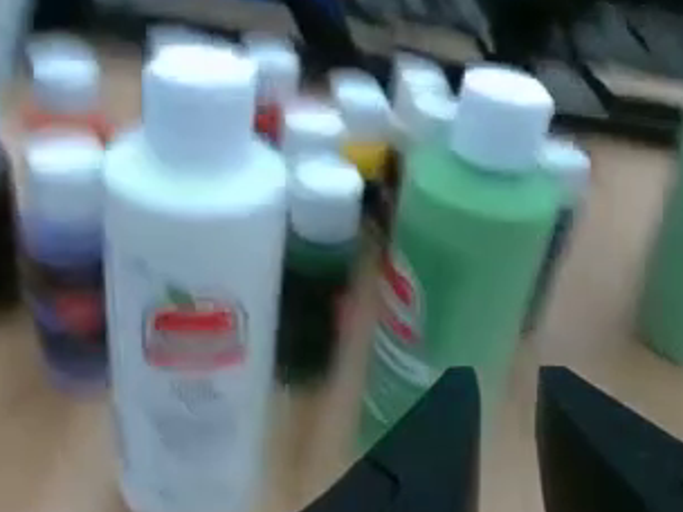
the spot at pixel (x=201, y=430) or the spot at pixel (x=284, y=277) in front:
The spot at pixel (x=201, y=430)
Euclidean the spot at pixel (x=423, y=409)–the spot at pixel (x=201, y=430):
15.3 centimetres
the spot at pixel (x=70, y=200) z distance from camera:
26.2 centimetres
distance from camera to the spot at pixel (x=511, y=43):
57.0 centimetres
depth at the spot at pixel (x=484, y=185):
20.5 centimetres
